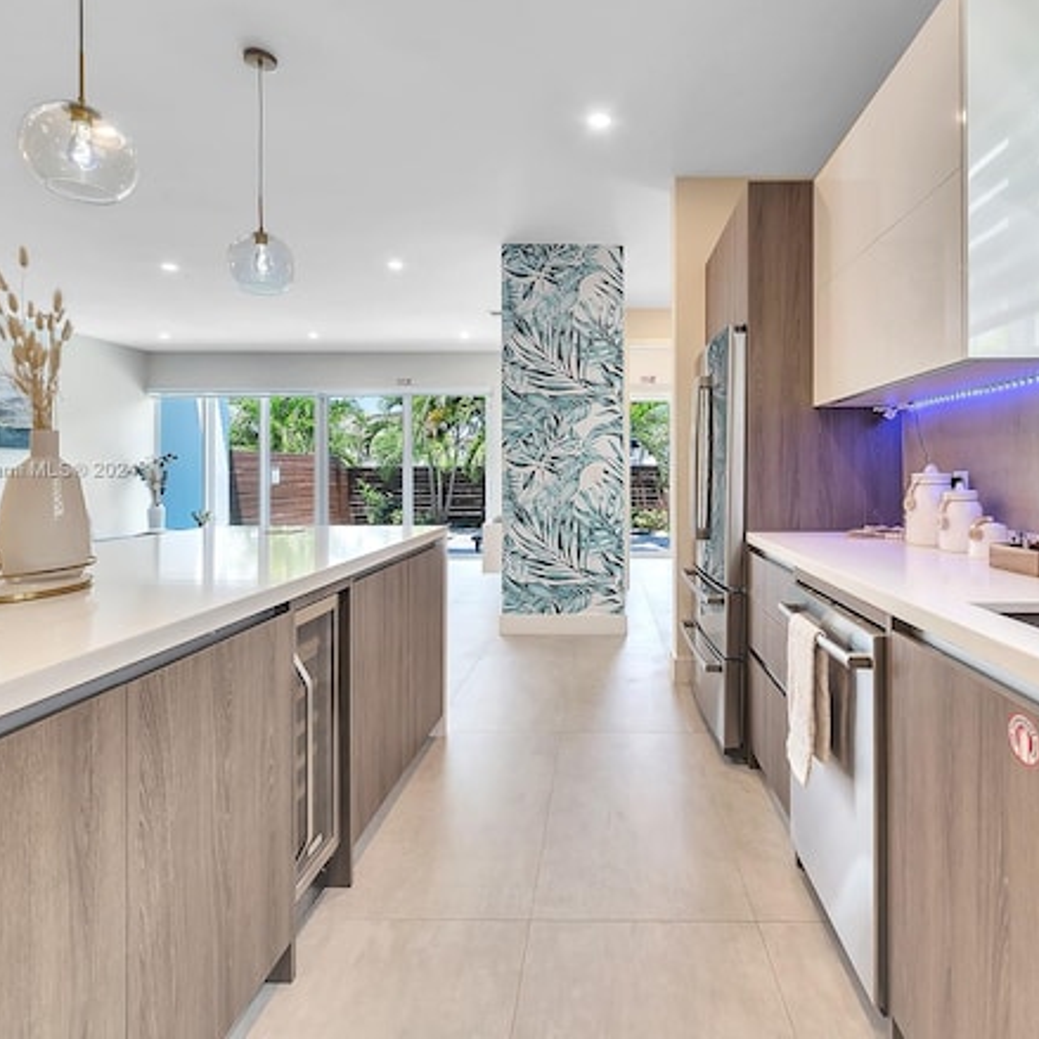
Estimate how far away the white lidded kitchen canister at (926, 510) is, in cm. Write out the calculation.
Edges: (933, 463), (914, 546)
True size ≈ 26.3 cm
Size in the image = √((933 − 914)² + (546 − 463)²) = 85 px
Focal length ≈ 670 px
Distance from the camera = focal length × true size ÷ size in the image = 670 × 26.3 ÷ 85 = 207.3 cm
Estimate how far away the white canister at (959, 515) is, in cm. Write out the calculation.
Edges: (964, 488), (955, 552)
True size ≈ 18.7 cm
Size in the image = √((964 − 955)² + (552 − 488)²) = 65 px
Distance from the camera = focal length × true size ÷ size in the image = 670 × 18.7 ÷ 65 = 192.8 cm
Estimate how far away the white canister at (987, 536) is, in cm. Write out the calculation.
Edges: (968, 555), (1004, 524)
True size ≈ 12.7 cm
Size in the image = √((1004 − 968)² + (555 − 524)²) = 48 px
Distance from the camera = focal length × true size ÷ size in the image = 670 × 12.7 ÷ 48 = 177.3 cm
